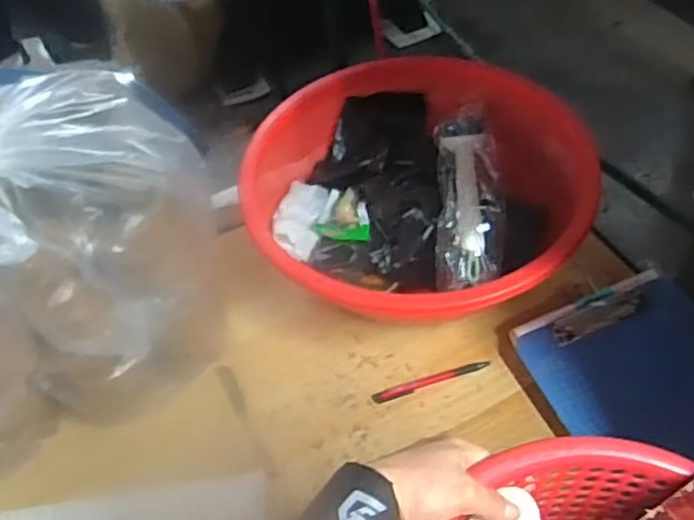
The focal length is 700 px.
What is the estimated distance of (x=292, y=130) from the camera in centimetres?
92.2

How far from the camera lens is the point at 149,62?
2398 millimetres

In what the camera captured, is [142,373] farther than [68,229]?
Yes

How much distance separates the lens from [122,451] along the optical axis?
761mm

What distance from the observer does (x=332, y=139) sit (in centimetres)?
96.7

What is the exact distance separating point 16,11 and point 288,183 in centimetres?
191.0

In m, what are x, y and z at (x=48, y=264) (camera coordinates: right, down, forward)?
(-0.262, 0.004, 0.631)

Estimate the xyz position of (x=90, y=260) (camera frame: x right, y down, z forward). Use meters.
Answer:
(-0.234, 0.000, 0.654)

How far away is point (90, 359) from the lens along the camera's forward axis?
704 mm

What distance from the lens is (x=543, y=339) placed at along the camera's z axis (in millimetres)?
771

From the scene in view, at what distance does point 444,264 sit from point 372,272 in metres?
0.111

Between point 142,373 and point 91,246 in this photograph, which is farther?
point 142,373

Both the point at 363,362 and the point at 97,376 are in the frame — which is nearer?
the point at 97,376

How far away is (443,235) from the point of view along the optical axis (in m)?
0.780

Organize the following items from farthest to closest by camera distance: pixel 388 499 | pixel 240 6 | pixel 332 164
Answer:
pixel 240 6 → pixel 332 164 → pixel 388 499

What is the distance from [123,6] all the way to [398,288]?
73.69 inches

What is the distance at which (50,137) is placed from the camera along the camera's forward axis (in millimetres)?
695

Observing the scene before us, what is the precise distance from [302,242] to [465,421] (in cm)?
30.4

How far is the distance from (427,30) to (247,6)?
669 millimetres

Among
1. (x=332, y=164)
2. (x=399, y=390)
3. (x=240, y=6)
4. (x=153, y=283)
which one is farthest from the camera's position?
(x=240, y=6)

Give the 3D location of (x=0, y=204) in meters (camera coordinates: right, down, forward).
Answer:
(-0.309, -0.050, 0.644)

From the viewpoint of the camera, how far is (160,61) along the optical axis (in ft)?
7.715

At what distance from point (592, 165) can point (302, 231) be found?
14.28 inches
